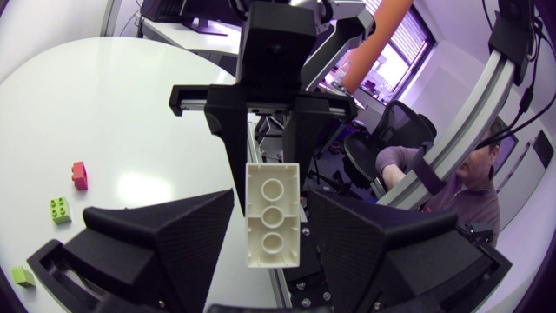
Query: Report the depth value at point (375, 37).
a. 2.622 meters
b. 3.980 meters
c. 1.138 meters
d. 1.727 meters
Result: d
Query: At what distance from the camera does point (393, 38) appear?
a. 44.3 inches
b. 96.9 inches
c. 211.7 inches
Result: b
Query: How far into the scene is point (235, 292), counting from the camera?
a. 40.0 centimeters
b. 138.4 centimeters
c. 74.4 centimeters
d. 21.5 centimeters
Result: d
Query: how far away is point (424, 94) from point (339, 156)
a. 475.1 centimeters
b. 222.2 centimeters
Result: b
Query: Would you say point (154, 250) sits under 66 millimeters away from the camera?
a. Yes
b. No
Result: a
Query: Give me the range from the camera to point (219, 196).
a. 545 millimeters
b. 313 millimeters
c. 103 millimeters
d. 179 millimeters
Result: c
